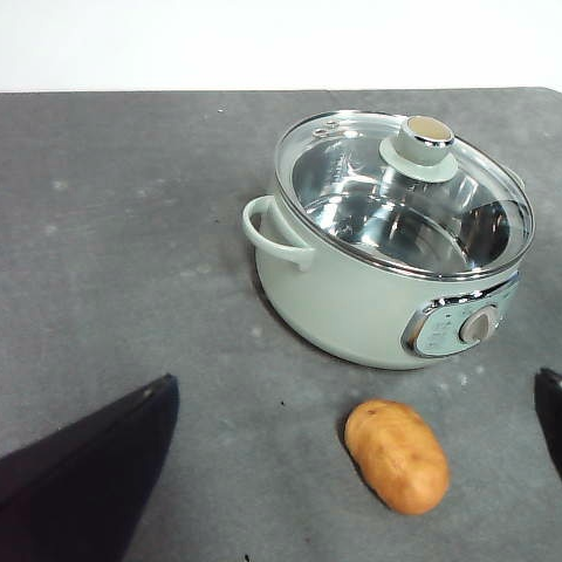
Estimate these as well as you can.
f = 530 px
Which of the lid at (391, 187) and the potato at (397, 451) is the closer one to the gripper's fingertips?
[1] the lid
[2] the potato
2
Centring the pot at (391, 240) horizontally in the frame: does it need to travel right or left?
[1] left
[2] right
1
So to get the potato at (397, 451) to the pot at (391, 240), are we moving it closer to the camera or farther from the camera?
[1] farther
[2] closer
1
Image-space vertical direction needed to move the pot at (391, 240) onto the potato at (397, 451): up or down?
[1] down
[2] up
1
